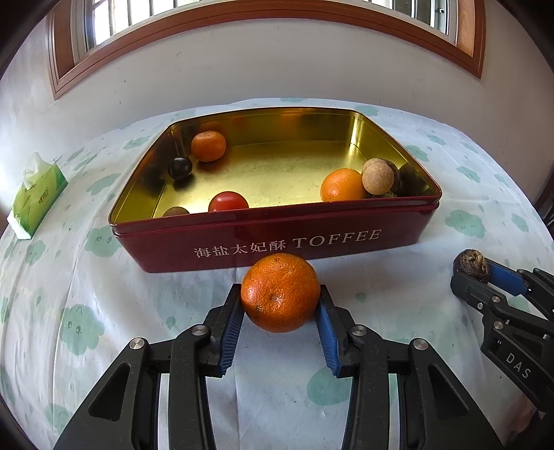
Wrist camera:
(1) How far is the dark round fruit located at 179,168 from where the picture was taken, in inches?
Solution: Roughly 7.8 inches.
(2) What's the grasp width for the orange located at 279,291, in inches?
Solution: Roughly 1.5 inches.
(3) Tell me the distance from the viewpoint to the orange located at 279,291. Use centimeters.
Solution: Roughly 9.6 centimeters.
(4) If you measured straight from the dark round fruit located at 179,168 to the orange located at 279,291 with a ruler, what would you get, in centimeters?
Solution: Roughly 17.5 centimeters.
